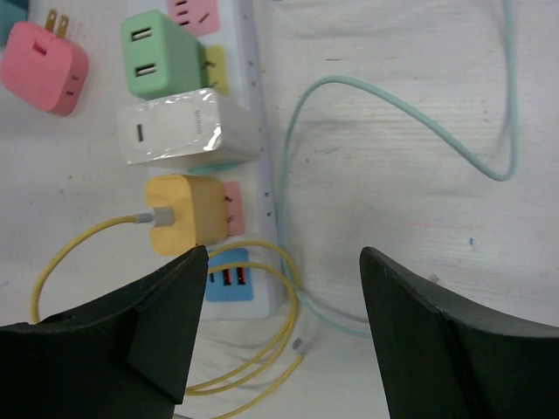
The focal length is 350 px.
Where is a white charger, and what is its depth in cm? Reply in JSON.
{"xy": [198, 127], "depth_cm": 15.5}
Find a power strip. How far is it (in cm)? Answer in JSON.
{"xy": [239, 294], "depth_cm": 21.7}
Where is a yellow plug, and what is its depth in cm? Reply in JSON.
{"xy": [195, 196], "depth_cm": 17.8}
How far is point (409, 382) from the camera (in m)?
0.091
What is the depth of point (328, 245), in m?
0.230
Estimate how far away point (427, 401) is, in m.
0.080
